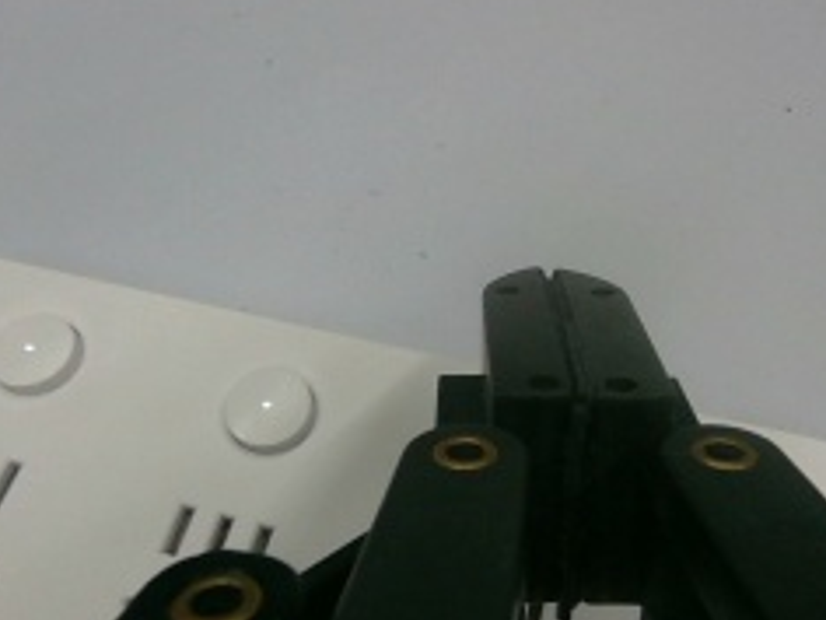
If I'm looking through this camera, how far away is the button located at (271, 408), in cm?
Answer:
About 12.3 cm.
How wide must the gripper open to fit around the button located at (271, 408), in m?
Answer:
0.014 m or so.
